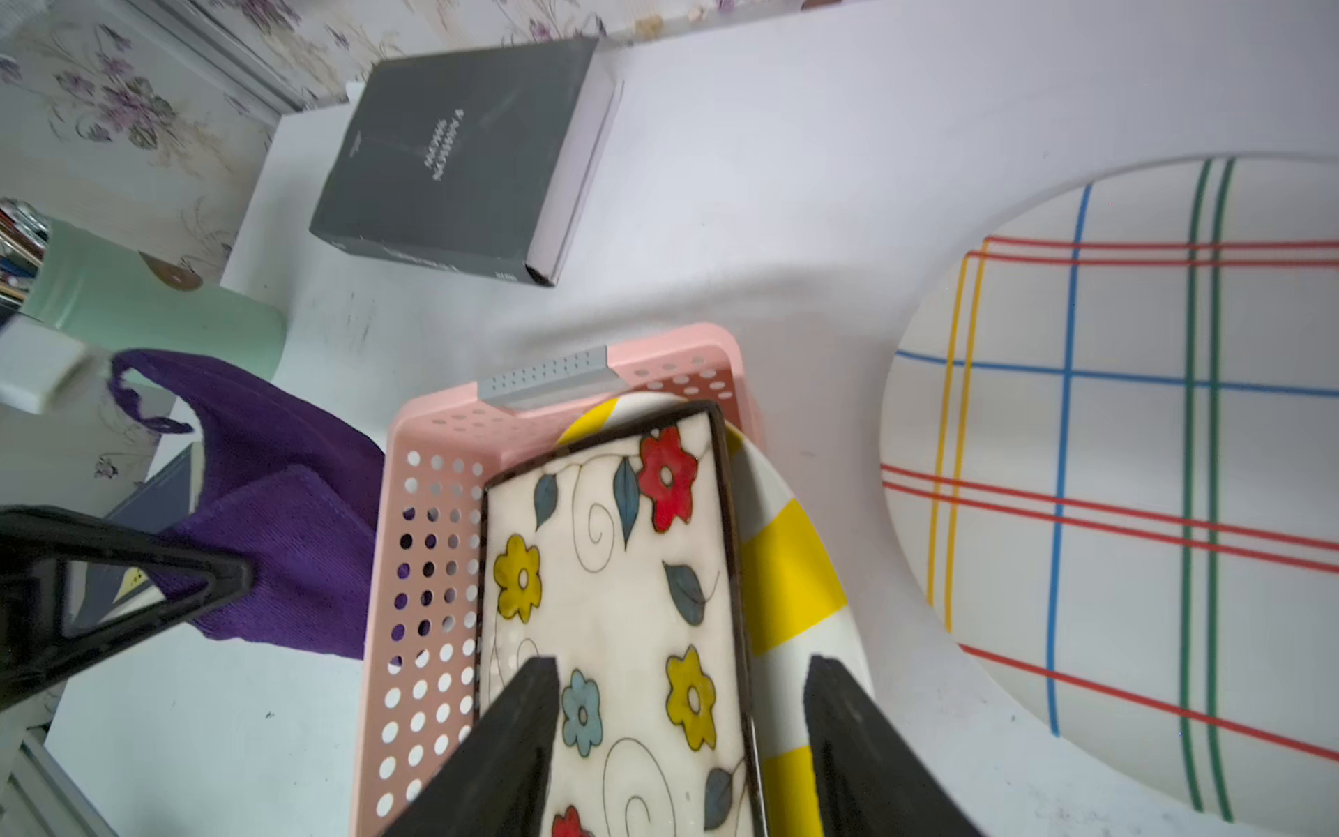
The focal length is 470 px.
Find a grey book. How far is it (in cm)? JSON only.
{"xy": [462, 169], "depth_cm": 37.7}
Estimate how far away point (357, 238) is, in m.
0.41
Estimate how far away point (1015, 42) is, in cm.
28.0
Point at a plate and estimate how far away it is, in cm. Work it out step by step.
Location: (1109, 448)
Opposite edges: (1109, 177), (1109, 764)
Apparent size = 764 - 177 = 587 px
Real size ≈ 25.5 cm
Depth = focal length · real size / apparent size = 470 · 25.5 / 587 = 20.4 cm
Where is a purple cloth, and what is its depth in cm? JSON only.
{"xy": [290, 495], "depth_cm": 23.5}
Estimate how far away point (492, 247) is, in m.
0.34
